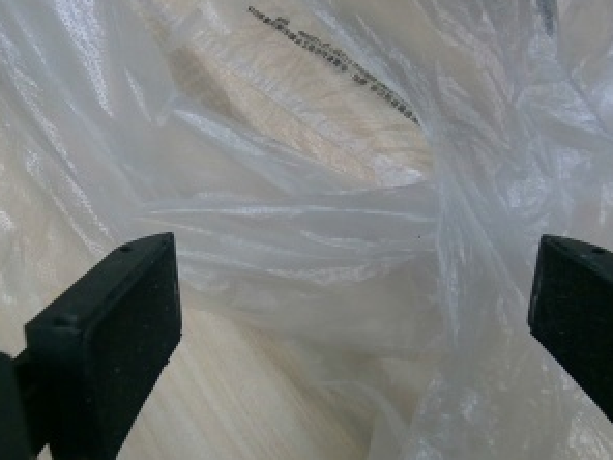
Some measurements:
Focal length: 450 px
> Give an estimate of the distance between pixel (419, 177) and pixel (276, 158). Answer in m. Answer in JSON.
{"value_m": 0.060}
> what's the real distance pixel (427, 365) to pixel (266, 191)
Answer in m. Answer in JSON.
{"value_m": 0.092}
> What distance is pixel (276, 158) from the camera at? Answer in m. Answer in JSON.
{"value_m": 0.188}
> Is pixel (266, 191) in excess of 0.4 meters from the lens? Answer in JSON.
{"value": false}
